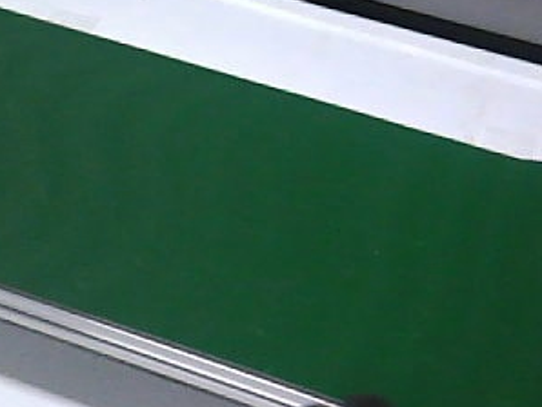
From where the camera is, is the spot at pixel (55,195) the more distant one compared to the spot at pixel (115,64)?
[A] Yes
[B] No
[B] No
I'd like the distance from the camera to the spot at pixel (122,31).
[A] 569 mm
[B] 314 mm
[A] 569 mm
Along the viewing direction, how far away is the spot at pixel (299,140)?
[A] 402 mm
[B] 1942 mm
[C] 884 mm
[A] 402 mm
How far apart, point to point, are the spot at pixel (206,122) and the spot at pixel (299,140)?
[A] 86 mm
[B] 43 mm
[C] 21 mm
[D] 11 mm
[B] 43 mm
